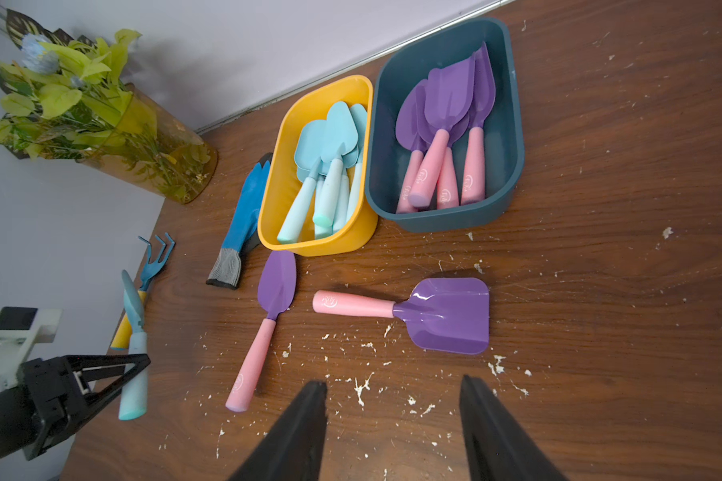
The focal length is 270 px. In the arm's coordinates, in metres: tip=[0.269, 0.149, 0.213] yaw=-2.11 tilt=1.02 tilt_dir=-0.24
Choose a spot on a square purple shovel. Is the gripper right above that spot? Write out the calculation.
Square purple shovel: at (449, 314)
Going straight down, the gripper lands at: (475, 396)
Offset right in the image ≈ -0.013 m
Offset up in the image ≈ 0.069 m
Image right, in the arm's axes = (cos(yaw), sin(yaw)) = (cos(-2.11), sin(-2.11)) = (-0.513, -0.858)
Image up, in the arm's axes = (-sin(yaw), cos(yaw)) = (0.858, -0.513)
Move = offset right · image right + offset up · image up = -0.013 · (-0.513, -0.858) + 0.069 · (0.858, -0.513) = (0.066, -0.024) m
Target = tip + move = (0.269, 0.149) + (0.066, -0.024) = (0.335, 0.125) m
Length of the move = √(0.066² + (-0.024)²) = 0.070 m
Lined up (within 0.02 m)? 0.070 ≥ 0.02, so no
